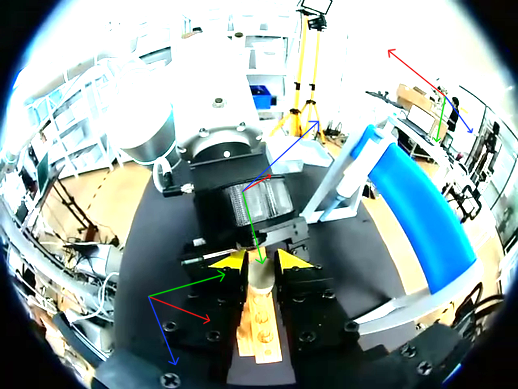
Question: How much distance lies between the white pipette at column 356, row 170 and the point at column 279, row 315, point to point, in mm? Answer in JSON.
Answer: {"estimate_mm": 286}

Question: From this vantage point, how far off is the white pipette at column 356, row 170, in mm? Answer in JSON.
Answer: {"estimate_mm": 222}

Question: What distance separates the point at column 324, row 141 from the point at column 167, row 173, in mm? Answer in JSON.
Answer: {"estimate_mm": 2411}

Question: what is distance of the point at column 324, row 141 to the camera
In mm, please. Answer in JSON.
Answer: {"estimate_mm": 2256}

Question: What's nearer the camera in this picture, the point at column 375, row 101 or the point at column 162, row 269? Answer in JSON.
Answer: {"estimate": "point at column 162, row 269"}

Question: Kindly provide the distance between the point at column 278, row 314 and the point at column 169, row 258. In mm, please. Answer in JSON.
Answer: {"estimate_mm": 267}

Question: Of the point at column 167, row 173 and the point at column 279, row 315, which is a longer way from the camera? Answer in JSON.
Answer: {"estimate": "point at column 279, row 315"}

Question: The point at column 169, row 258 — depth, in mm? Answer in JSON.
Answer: {"estimate_mm": 330}

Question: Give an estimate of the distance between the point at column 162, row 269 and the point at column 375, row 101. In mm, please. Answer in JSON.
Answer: {"estimate_mm": 2415}

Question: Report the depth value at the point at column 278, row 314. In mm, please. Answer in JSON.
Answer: {"estimate_mm": 258}

